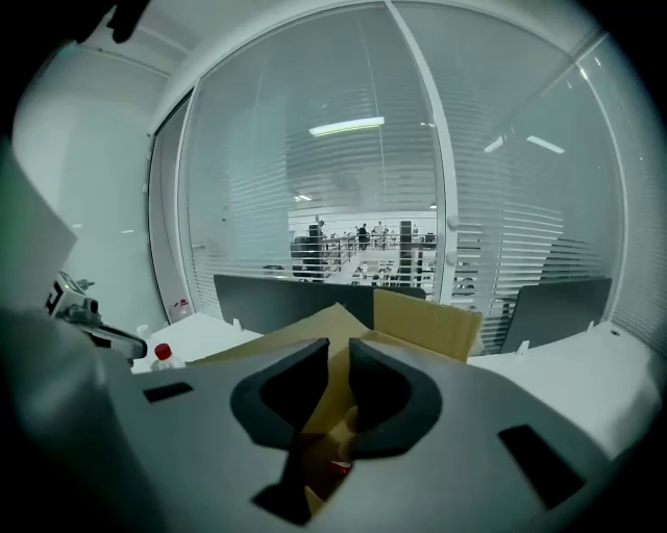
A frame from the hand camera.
Prompt: What depth does the camera see the surface at x=219, y=136 at?
Response: 53.0 centimetres

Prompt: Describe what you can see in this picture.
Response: A wide-angle view past a gripper with black fingers shows an open cardboard box on a white desk, with a red-capped bottle to the left, dark panels behind, and large windows with blinds looking onto a bigger indoor space.

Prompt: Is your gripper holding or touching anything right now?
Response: My black gripper fingers are over an open cardboard box, and I can't see anything clearly held between them.

Prompt: Say how far the surface at x=227, y=271 is from the cardboard box at x=418, y=316.
Response: 78.7 centimetres

Prompt: closer one? the surface at x=227, y=271 / the surface at x=230, y=180
Response: the surface at x=230, y=180

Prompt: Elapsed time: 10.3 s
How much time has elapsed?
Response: 10.3 seconds have elapsed.

Prompt: Which of the cardboard box at x=418, y=316 or the surface at x=309, y=272 is the shorter distance from the camera?
Response: the cardboard box at x=418, y=316

